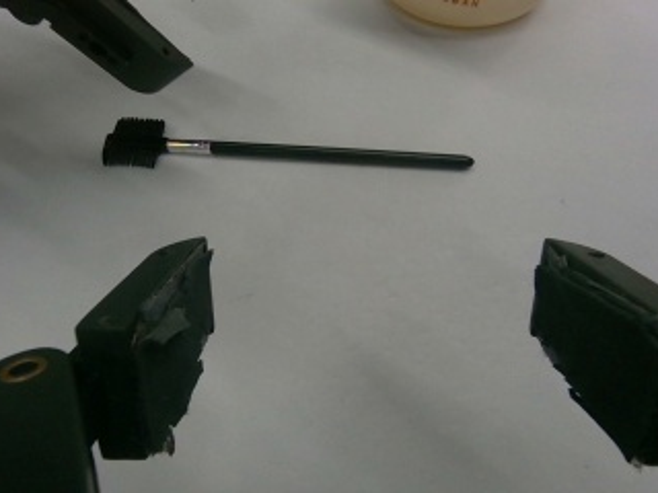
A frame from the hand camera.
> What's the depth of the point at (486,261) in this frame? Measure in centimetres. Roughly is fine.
17 centimetres from the camera.
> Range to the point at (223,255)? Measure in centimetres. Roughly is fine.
Looks like 18 centimetres.
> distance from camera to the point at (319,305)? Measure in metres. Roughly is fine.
It's about 0.16 metres away.
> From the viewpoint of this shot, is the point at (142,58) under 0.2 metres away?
Yep
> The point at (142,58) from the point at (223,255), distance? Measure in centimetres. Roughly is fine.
Approximately 8 centimetres.
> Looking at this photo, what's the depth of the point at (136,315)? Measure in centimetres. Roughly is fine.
Maybe 7 centimetres.
